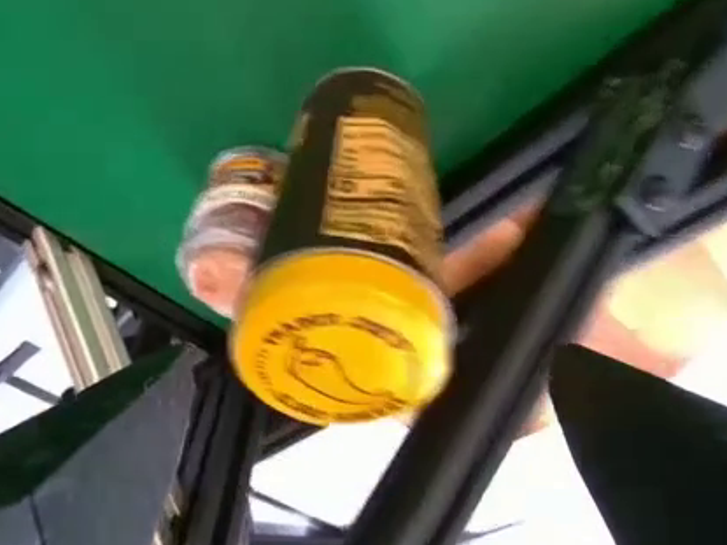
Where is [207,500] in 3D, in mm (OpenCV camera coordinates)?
(-60, 88, 216)

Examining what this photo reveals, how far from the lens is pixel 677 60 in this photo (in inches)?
6.77

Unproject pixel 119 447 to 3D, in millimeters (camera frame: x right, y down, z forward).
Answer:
(-32, 23, 72)

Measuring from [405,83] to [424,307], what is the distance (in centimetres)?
11.1

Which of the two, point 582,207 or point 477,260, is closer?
point 582,207

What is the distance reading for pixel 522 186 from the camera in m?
0.218

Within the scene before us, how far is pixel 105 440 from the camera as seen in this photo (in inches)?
2.70

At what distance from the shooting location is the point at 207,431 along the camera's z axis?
0.237 metres

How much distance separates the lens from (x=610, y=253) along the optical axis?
6.10 inches

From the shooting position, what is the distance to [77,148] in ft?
0.814

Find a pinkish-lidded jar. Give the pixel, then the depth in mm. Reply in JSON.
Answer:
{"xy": [228, 237], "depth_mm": 186}

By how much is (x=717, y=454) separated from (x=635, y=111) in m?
0.120

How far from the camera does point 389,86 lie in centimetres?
20.1

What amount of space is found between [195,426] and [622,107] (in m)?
0.198

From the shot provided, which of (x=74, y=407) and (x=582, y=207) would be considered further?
(x=582, y=207)

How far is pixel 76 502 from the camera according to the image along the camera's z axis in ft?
0.205

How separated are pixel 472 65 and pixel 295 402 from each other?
137 millimetres

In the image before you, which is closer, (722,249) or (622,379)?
(622,379)

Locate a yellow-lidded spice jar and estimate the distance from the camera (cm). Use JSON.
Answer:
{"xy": [347, 290], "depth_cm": 12.6}
